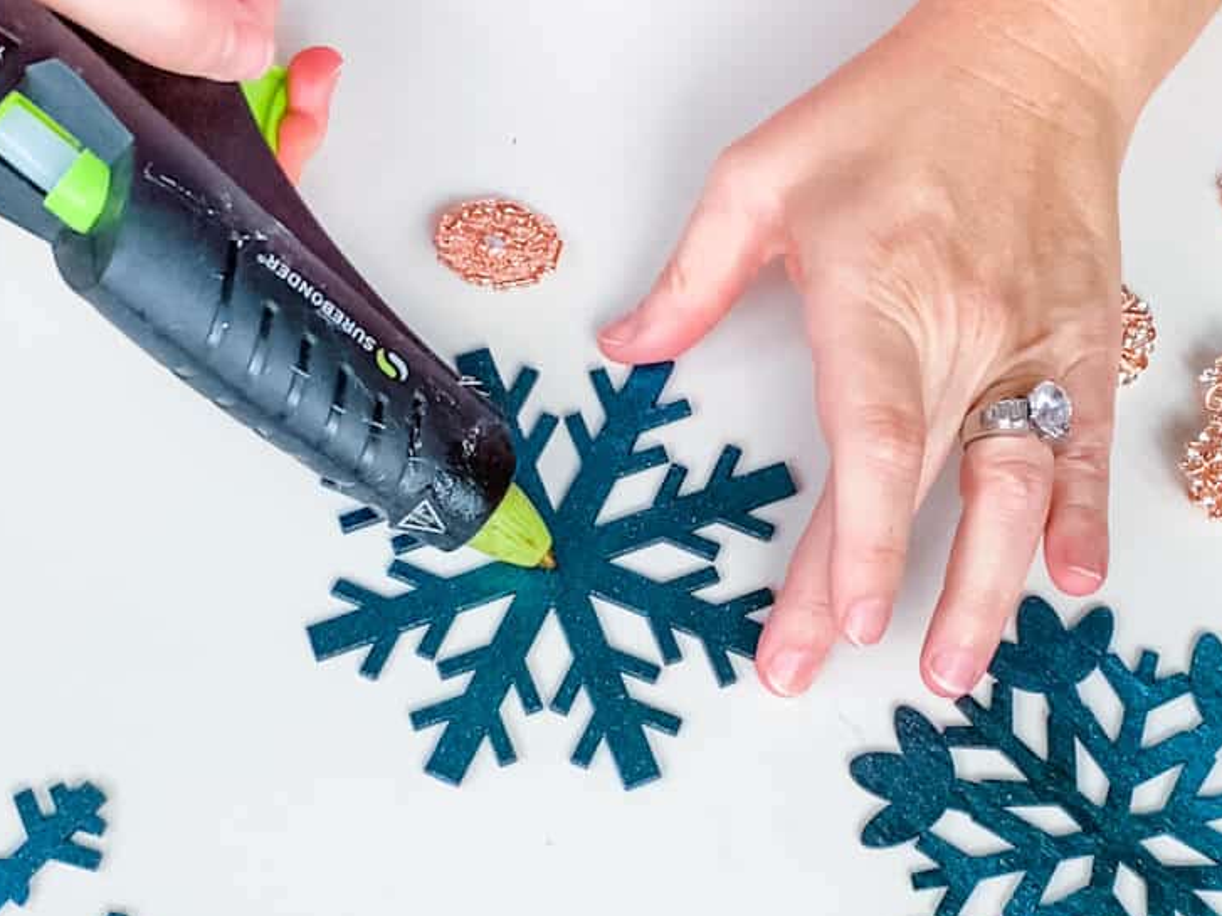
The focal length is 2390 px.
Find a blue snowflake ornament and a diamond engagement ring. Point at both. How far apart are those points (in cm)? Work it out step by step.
Blue snowflake ornament: pixel (1110, 846), depth: about 48.7 cm
Diamond engagement ring: pixel (1024, 415), depth: about 50.2 cm
Offset in the image plane: about 9.0 cm
Depth offset = 50.2 - 48.7 = 1.5 cm
Straight-line distance = sqrt(offset in the image plane^2 + depth offset^2) = sqrt(9.0^2 + 1.5^2) = 9.1 cm
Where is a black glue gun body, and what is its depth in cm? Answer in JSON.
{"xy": [199, 237], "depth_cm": 44.5}
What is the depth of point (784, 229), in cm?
51.9
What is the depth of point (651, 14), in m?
0.571
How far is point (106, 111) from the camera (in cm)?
43.9
